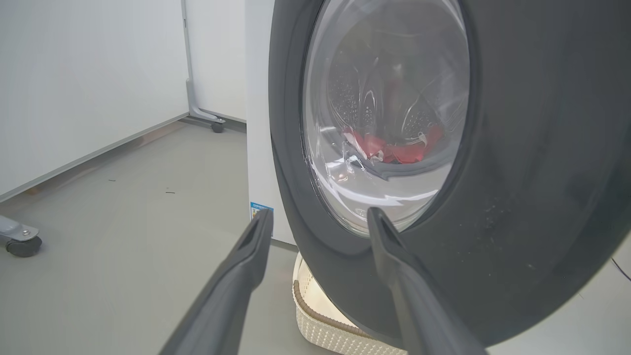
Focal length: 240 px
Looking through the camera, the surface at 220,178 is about 690 millimeters away.
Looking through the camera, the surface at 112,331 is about 361 millimeters away.
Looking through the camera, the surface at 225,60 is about 771 millimeters away.
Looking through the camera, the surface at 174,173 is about 663 millimeters away.
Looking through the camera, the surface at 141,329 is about 374 millimeters away.
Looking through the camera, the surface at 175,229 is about 534 millimeters away.
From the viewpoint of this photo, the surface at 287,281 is 490 millimeters away.
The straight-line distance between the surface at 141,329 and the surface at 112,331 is 41 millimeters.
